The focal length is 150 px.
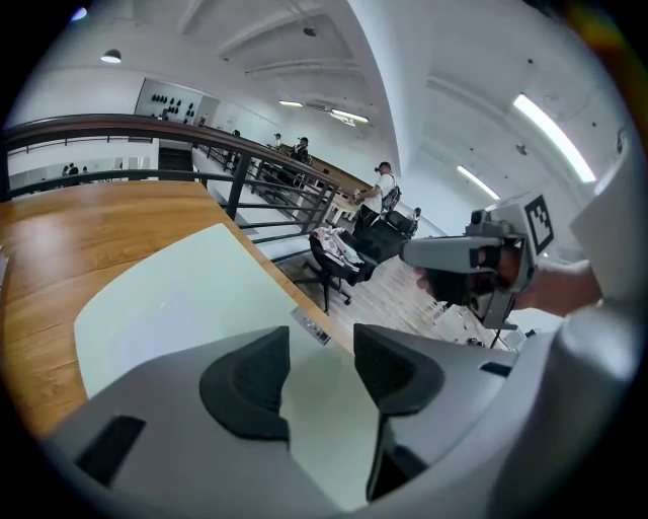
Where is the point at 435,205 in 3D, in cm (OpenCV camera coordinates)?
(371.7, -161.4, 418.0)

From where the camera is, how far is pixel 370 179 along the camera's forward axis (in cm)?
495.2

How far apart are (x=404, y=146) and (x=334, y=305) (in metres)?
3.465

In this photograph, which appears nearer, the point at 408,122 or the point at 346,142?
the point at 408,122

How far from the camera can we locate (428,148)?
3454 millimetres

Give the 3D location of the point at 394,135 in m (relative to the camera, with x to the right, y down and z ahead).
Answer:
(1.188, -1.955, 1.986)

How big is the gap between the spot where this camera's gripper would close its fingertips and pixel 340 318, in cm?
143.5

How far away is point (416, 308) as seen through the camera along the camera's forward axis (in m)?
2.321

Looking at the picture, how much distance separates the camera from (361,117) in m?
3.343

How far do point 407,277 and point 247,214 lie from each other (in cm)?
380.9

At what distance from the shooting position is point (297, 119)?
5027 millimetres

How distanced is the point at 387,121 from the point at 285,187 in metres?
1.907

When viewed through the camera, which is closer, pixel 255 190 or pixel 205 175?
pixel 205 175

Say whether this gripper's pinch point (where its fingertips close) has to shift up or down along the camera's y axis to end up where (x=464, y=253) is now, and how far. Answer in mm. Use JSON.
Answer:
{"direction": "up", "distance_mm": 54}

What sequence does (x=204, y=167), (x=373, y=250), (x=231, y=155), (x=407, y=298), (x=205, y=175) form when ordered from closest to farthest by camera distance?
1. (x=205, y=175)
2. (x=373, y=250)
3. (x=407, y=298)
4. (x=231, y=155)
5. (x=204, y=167)

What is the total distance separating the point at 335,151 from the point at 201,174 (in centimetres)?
570.7

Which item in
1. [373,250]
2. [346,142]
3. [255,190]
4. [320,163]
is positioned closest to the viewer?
[373,250]

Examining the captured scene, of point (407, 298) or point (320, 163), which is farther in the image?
point (320, 163)

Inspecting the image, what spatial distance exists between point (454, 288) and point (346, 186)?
5.901m

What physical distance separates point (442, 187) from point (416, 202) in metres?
1.004

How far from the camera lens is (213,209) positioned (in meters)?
0.464

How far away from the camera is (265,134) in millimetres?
5332

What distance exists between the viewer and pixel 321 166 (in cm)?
551.2

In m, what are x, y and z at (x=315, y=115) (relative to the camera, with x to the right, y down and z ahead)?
(-0.244, -5.494, 4.769)

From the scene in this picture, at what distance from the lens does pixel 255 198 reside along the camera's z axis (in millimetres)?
2621

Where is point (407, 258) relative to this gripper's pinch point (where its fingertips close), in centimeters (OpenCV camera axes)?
(8.2, -4.9, 3.8)

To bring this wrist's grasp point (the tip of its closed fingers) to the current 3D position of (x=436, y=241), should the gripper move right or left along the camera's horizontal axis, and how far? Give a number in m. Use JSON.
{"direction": "right", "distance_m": 0.104}
